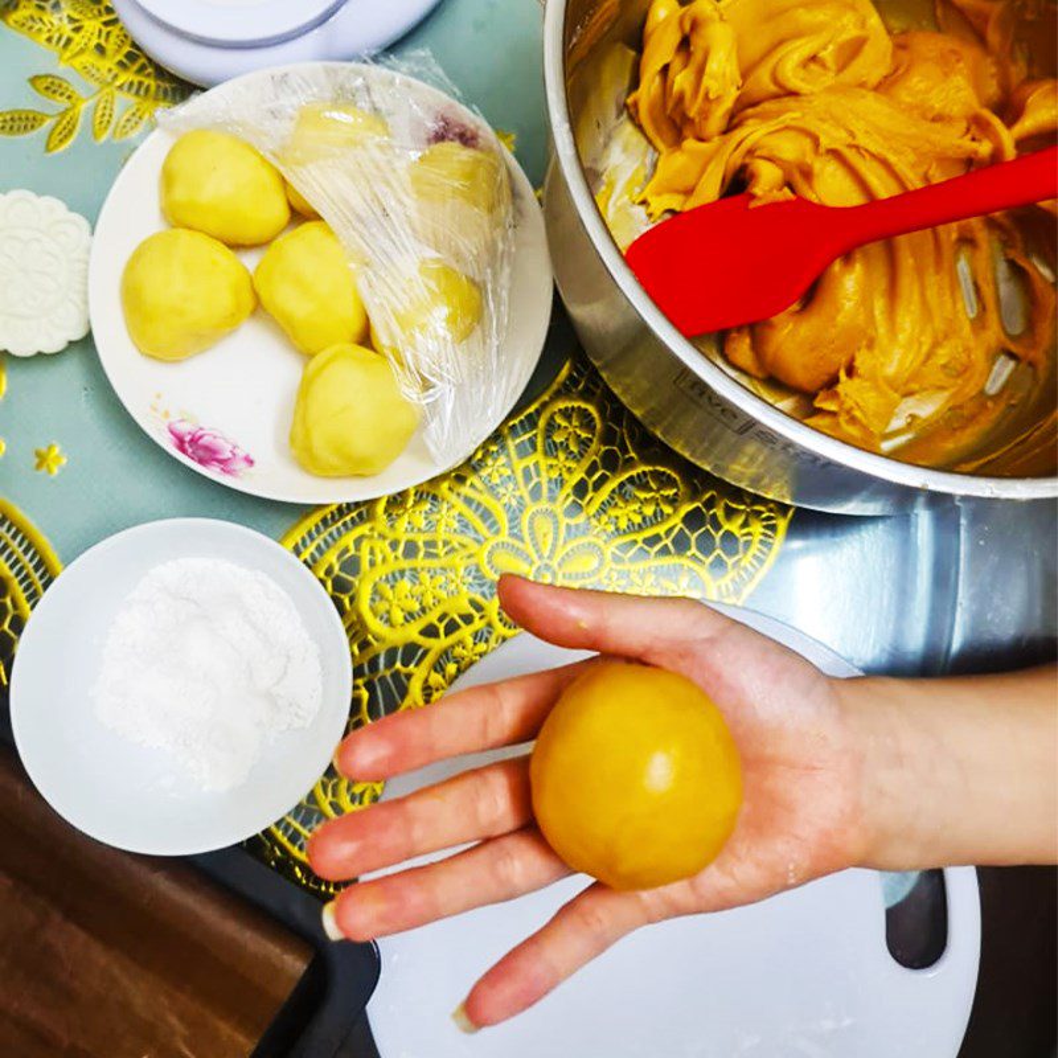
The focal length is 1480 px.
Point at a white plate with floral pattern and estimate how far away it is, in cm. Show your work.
Location: (259, 357)
Edge pixels: (101, 357), (545, 333)
Size in the image = sqrt((545 - 101)**2 + (357 - 333)**2) = 445 px
Real size ~ 17.6 cm
Distance from the camera = focal length * real size / size in the image = 1480 * 17.6 / 445 = 58.5 cm
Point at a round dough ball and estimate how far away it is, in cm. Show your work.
Location: (183, 294)
Edge pixels: (128, 328), (238, 259)
Size in the image = sqrt((238 - 128)**2 + (328 - 259)**2) = 130 px
Real size ~ 5.0 cm
Distance from the camera = focal length * real size / size in the image = 1480 * 5.0 / 130 = 56.9 cm
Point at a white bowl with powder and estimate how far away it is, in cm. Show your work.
Location: (180, 688)
Edge pixels: (45, 796), (315, 579)
Size in the image = sqrt((315 - 45)**2 + (796 - 579)**2) = 346 px
Real size ~ 13.3 cm
Distance from the camera = focal length * real size / size in the image = 1480 * 13.3 / 346 = 56.9 cm
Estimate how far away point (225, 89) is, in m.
0.594
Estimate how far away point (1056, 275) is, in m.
0.595
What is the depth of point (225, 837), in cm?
55.2
